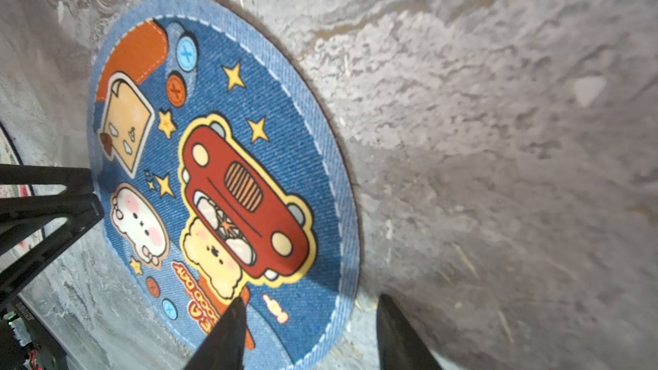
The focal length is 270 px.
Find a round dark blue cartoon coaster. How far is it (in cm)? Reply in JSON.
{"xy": [224, 192], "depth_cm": 12.1}
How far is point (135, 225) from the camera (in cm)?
16.7
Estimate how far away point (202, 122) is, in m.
0.117
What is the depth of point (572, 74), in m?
0.060
